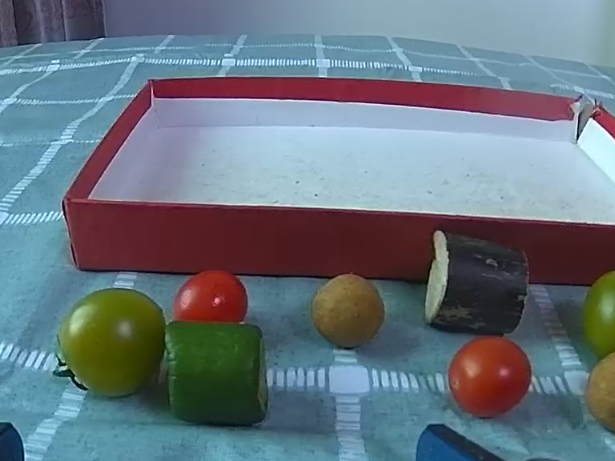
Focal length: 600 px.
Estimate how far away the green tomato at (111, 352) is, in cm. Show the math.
Actual size ≈ 3.5 cm
Opposite edges: (111, 288), (111, 396)
Size in the image = 396 - 288 = 108 px
Distance = focal length × actual size / size in the image = 600 × 3.5 / 108 = 19.4 cm
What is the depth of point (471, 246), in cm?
20.9
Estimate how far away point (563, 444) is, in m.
0.164
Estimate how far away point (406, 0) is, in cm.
107.2
